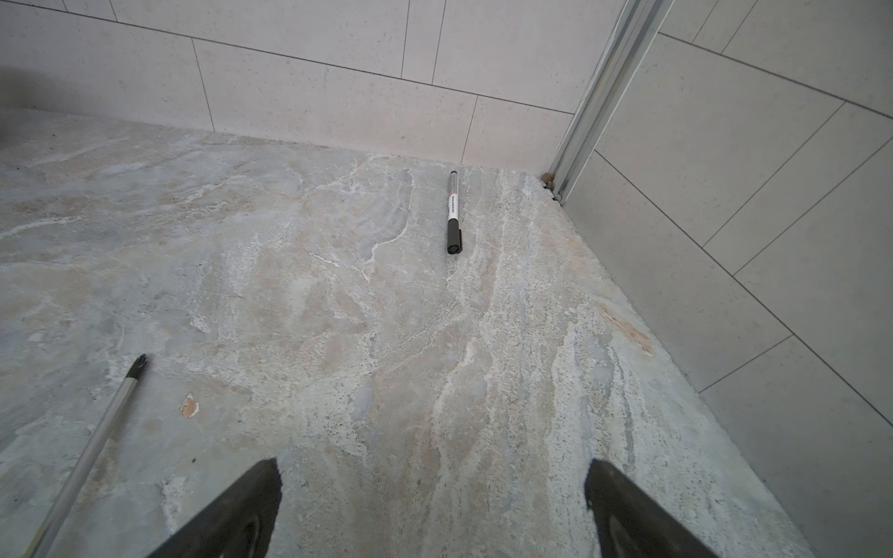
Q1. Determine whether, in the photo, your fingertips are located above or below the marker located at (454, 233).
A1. below

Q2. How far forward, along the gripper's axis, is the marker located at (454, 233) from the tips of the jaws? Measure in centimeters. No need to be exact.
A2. 22 centimeters

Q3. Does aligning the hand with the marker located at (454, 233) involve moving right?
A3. yep

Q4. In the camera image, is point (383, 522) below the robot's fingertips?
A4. yep

